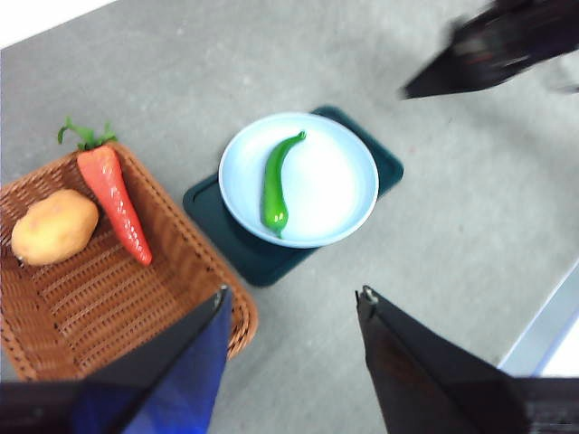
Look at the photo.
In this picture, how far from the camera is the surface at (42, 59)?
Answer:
61.6 centimetres
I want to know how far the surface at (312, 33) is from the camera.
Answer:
69.3 centimetres
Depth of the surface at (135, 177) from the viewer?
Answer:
46.0 centimetres
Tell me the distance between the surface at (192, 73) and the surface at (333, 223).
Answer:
32.5 centimetres
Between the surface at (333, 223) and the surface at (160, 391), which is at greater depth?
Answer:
the surface at (333, 223)
